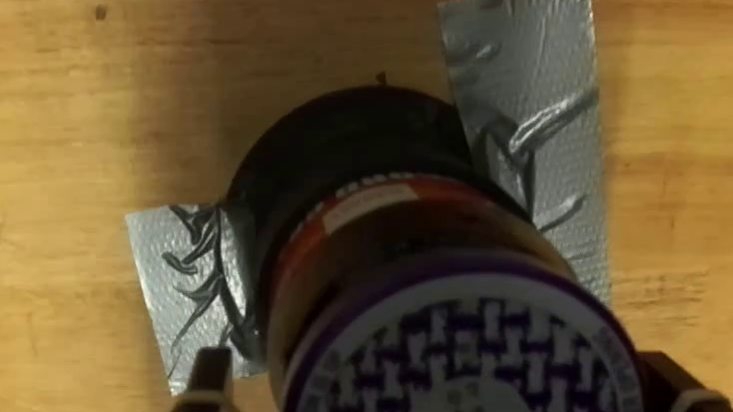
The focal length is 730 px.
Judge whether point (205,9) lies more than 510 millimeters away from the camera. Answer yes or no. no
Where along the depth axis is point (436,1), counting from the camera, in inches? 9.6 inches or so.
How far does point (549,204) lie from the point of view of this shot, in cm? 26.3 centimeters or so.
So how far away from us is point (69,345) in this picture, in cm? It's 25.8 centimeters away.
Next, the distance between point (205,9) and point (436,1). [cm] I get 7.4 centimeters.
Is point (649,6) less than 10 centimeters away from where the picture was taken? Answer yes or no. no
